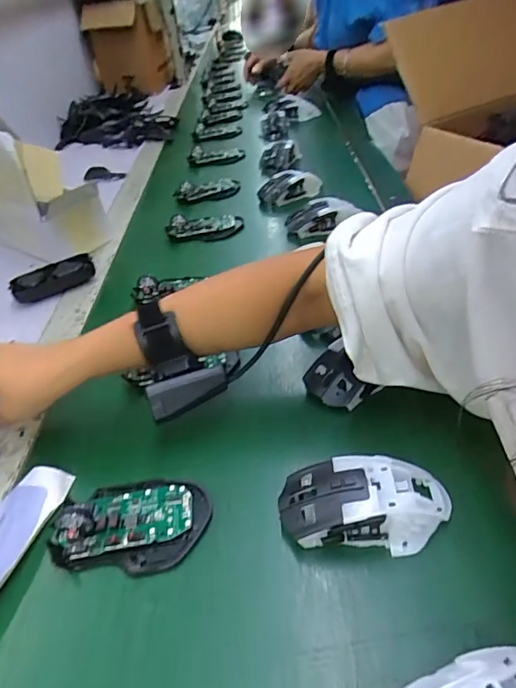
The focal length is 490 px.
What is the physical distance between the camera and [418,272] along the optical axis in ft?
1.021

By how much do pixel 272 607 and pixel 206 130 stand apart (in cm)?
117.1

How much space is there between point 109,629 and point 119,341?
204 mm

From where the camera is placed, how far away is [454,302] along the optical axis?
0.296 meters

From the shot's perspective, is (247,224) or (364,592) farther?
(247,224)

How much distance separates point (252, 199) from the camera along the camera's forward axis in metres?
0.843

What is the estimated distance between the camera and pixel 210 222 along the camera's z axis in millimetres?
761

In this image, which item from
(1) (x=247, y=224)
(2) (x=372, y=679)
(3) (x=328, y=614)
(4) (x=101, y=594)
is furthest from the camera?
(1) (x=247, y=224)

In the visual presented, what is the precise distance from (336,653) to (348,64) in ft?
4.598

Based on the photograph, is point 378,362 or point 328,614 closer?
point 328,614

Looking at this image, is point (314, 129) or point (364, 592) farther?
point (314, 129)

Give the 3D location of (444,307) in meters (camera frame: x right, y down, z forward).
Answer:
(0.116, -0.023, 0.305)

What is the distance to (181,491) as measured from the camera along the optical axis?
0.377 m

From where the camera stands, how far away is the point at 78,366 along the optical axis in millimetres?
396

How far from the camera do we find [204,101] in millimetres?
1497

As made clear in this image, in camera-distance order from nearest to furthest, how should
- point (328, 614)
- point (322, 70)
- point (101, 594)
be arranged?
point (328, 614) → point (101, 594) → point (322, 70)

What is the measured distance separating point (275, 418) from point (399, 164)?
3.661ft

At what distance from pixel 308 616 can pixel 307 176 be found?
2.244ft

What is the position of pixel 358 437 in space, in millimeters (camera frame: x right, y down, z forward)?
(86, 80, 420)

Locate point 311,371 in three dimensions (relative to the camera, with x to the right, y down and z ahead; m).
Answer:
(0.049, 0.026, 0.449)

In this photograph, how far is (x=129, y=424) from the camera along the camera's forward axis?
1.548 feet

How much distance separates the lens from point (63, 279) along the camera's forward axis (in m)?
0.650

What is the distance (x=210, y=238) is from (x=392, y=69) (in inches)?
35.17
